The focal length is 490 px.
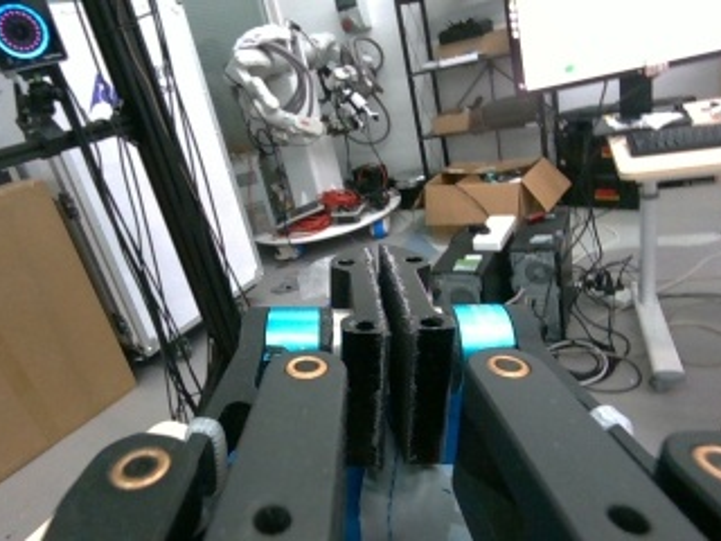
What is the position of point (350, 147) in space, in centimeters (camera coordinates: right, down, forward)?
(-7.6, -84.9, 339.0)

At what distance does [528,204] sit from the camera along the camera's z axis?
233.7 cm

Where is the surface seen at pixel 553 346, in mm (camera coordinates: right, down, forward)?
(604, 239, 1589)

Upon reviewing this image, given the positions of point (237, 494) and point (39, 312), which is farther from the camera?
point (39, 312)

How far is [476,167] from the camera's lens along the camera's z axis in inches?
107.14

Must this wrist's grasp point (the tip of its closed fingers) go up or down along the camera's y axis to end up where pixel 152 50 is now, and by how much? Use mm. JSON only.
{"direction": "up", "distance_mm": 560}

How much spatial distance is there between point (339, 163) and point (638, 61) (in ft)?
6.852

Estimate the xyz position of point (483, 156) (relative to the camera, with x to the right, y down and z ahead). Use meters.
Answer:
(0.757, -0.709, 3.109)

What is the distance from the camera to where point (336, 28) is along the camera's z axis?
10.223 ft

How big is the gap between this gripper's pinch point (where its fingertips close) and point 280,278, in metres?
2.570

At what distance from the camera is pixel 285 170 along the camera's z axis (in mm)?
2975

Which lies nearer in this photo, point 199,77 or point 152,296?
point 152,296

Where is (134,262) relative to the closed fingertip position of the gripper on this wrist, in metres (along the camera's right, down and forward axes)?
(-0.527, -0.027, 0.985)

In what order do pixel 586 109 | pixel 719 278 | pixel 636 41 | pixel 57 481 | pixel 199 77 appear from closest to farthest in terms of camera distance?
1. pixel 636 41
2. pixel 57 481
3. pixel 719 278
4. pixel 199 77
5. pixel 586 109

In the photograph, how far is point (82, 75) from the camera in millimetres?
1578

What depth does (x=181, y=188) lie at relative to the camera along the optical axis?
1.198 meters

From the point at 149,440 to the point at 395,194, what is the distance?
3097 millimetres

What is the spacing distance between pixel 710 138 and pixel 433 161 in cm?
220.7

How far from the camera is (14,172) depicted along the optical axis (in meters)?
1.617

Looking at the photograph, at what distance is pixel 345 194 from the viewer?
2874mm

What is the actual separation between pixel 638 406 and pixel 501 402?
147.3 cm

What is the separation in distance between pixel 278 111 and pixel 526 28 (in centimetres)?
150.9

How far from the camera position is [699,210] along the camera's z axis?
2150 mm

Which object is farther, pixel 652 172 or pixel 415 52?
pixel 415 52

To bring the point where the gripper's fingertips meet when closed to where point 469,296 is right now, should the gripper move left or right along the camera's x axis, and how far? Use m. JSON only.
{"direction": "right", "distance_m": 0.319}

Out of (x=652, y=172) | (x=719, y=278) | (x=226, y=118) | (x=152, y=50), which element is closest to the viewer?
(x=652, y=172)

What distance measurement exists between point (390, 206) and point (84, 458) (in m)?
2.059
